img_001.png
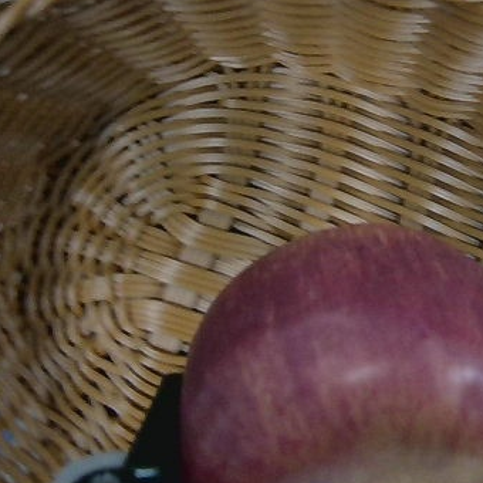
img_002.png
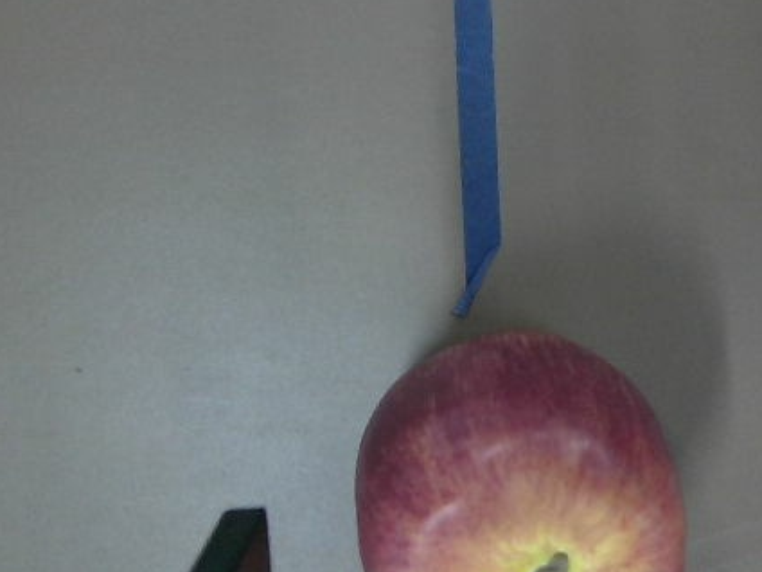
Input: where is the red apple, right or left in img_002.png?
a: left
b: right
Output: b: right
